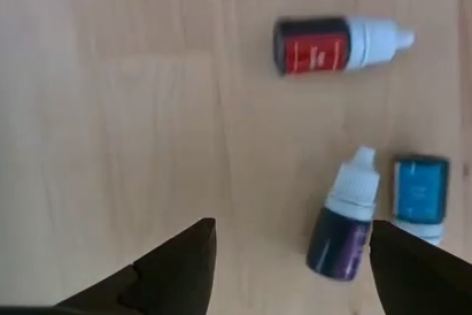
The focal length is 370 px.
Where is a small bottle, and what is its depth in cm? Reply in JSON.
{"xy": [341, 230], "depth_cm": 13.6}
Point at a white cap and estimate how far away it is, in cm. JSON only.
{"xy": [351, 197], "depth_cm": 13.7}
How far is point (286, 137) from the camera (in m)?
0.147
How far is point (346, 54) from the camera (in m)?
0.125
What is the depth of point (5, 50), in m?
0.133
